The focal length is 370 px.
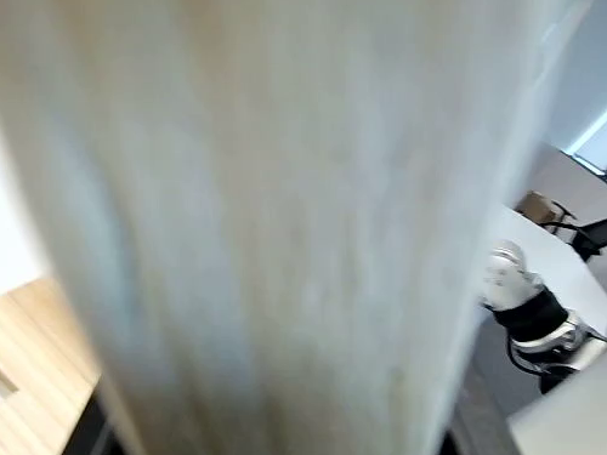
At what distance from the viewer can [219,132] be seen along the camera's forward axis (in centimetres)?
4.3

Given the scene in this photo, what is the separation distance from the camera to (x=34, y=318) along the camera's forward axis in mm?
339

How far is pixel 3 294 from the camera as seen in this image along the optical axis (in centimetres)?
33.7

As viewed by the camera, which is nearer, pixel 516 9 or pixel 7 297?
pixel 516 9

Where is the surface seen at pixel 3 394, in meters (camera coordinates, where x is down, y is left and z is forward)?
(0.129, 0.231, 0.283)

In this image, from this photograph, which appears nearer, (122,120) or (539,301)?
(122,120)

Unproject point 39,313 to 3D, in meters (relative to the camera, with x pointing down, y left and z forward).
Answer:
(0.081, 0.246, 0.347)

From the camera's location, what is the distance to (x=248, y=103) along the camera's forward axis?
0.042 metres

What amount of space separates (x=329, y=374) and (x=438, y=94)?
3.9 centimetres

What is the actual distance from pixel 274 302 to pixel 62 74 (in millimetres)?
35

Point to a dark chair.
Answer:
(605, 231)

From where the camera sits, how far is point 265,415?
5.2 cm

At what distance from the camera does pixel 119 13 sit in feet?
0.127

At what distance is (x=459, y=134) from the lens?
4.6 centimetres

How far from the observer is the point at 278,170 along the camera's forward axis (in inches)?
1.73
